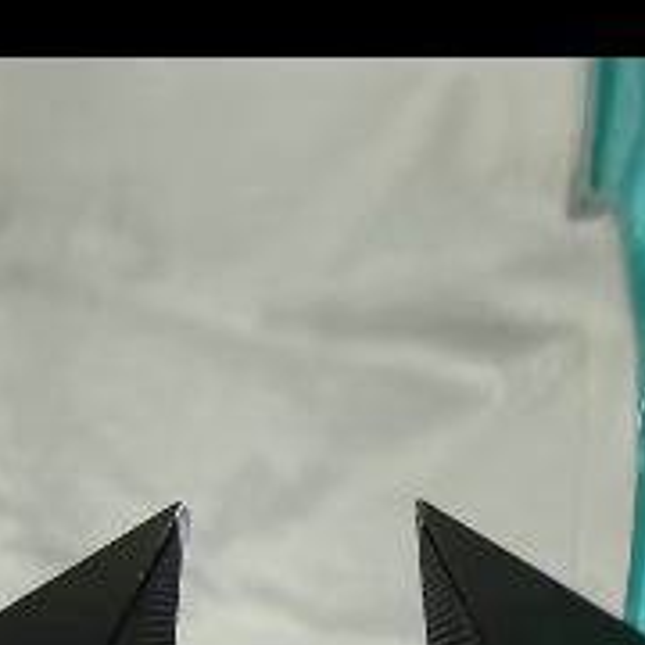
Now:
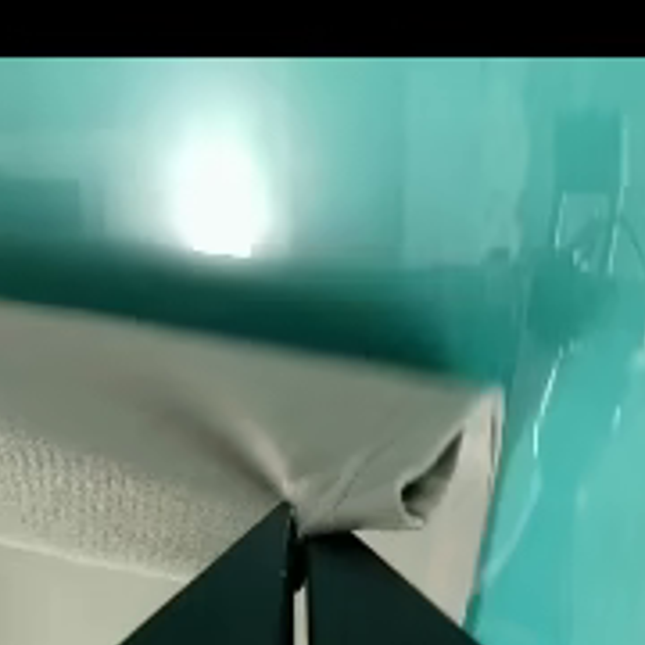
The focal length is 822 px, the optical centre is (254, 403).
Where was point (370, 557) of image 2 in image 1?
on the gripper
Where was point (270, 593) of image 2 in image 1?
on the gripper
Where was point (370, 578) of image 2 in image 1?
on the gripper
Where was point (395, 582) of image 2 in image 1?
on the gripper
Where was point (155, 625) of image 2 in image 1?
on the gripper
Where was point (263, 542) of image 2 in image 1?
on the gripper
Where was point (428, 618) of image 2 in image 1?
on the gripper
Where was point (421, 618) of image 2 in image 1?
on the gripper
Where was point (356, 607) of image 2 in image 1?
on the gripper
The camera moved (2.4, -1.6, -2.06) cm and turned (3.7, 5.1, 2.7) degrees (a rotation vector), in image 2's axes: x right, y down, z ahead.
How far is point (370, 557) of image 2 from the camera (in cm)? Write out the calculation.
In image 1: it moves with the camera, so can't triangulate
Depth ≈ 14.0 cm
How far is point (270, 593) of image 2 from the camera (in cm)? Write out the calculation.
In image 1: it moves with the camera, so can't triangulate
Depth ≈ 12.3 cm
